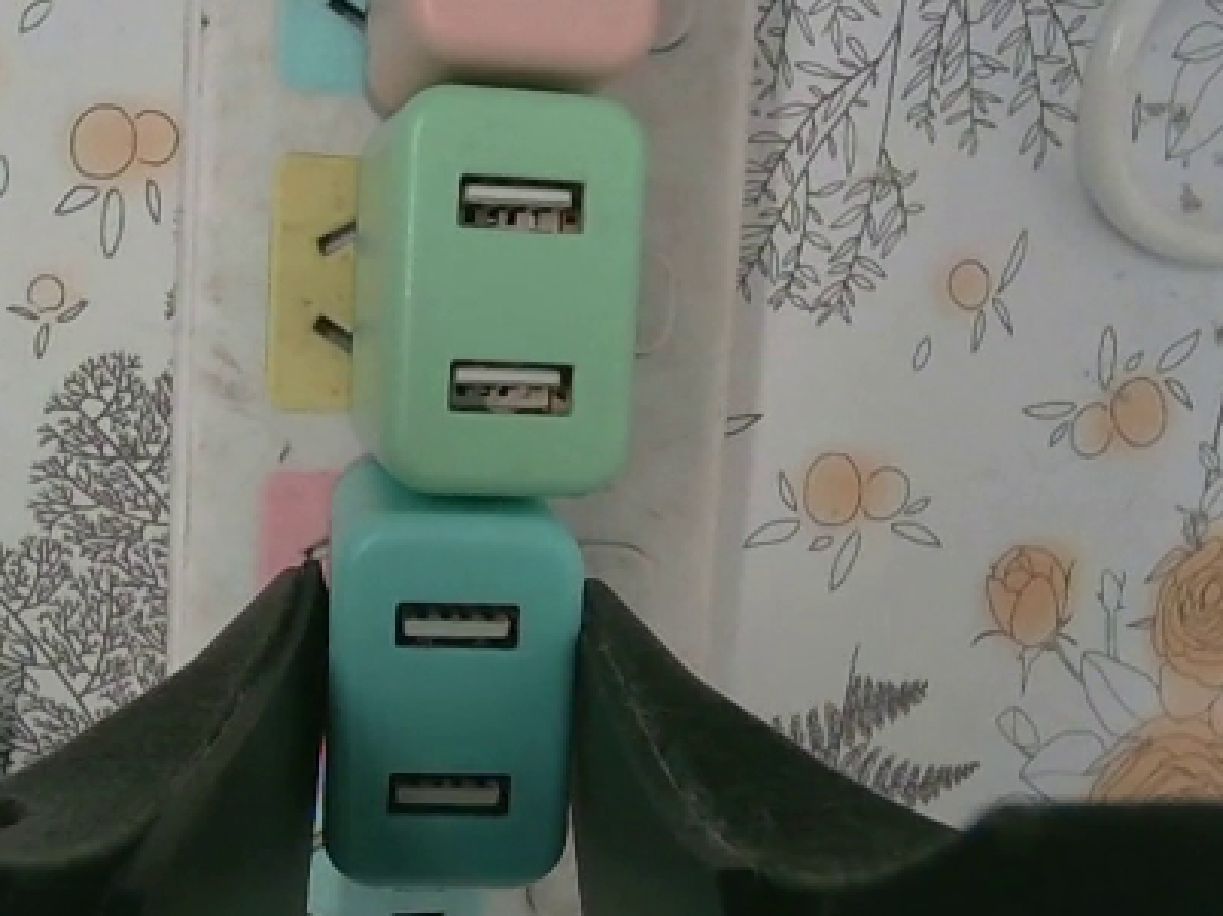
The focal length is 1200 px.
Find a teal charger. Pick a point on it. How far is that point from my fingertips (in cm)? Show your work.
Where the fingertips would meet: at (445, 602), depth ≈ 14.9 cm
Teal charger: at (454, 692), depth ≈ 12.2 cm
Ahead = object depth - fingertip depth = 12.2 - 14.9 = -2.7 cm
Right of the fingertips ≈ 0.1 cm
Down from the fingertips ≈ 0.6 cm
Distance = √(ahead² + right² + down²) = √((-2.7)² + 0.1² + 0.6²) = 2.8 cm
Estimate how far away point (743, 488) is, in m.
0.20
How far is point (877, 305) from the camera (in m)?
0.21
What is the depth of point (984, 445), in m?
0.21
